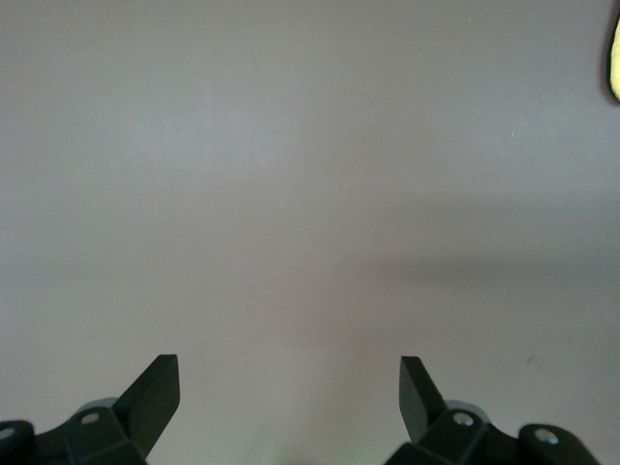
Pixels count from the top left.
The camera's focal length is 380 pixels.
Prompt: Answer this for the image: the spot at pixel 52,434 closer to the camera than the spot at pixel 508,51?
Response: Yes

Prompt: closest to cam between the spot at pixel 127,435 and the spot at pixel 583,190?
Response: The spot at pixel 127,435

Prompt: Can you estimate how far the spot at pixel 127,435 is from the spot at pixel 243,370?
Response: 0.613 metres

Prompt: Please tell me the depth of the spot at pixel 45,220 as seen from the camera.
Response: 0.636 metres

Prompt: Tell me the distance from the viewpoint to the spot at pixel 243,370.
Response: 0.667 metres

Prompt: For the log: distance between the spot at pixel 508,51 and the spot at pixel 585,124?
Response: 0.163 metres

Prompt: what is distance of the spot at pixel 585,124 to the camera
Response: 0.566 metres

